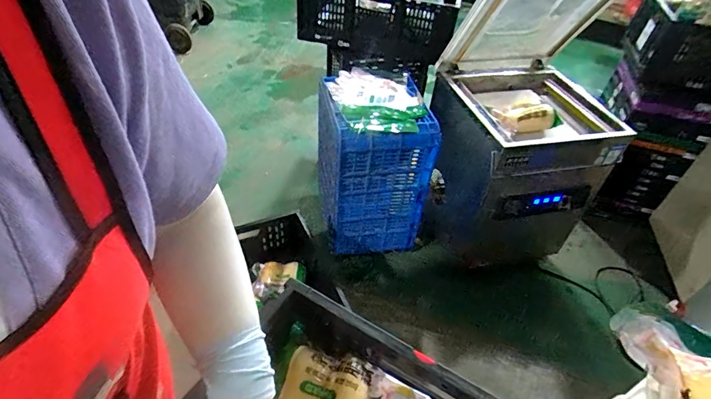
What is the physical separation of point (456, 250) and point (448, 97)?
0.646m

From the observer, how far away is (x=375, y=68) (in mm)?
1560

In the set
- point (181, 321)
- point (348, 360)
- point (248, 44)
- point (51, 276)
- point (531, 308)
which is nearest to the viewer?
point (51, 276)

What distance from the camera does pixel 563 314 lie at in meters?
1.538

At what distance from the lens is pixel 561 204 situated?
140.8 cm

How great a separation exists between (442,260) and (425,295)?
0.163 meters

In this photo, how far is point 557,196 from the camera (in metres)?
1.386

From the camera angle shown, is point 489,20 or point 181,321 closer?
point 181,321

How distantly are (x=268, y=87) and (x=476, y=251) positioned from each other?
150.8cm

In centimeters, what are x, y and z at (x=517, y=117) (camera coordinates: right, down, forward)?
(49.9, -25.3, 126.0)

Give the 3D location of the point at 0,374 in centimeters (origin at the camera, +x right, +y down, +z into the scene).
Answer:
(-15.5, 7.7, 17.9)

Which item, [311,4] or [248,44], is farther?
[248,44]

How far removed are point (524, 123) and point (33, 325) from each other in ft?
4.118

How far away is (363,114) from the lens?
1.333 meters

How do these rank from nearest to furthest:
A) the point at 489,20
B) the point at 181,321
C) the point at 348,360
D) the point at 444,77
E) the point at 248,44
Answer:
the point at 181,321
the point at 348,360
the point at 489,20
the point at 444,77
the point at 248,44

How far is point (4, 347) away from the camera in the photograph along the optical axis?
18.0 centimetres

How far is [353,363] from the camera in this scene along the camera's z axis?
538 millimetres

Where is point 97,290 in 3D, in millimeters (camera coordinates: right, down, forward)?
(-135, 48, 215)

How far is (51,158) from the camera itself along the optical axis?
0.634 feet

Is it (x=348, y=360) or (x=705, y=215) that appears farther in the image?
(x=705, y=215)

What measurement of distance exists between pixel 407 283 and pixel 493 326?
1.210 ft

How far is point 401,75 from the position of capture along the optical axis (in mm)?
1461

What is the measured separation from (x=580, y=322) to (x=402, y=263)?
68.4 centimetres
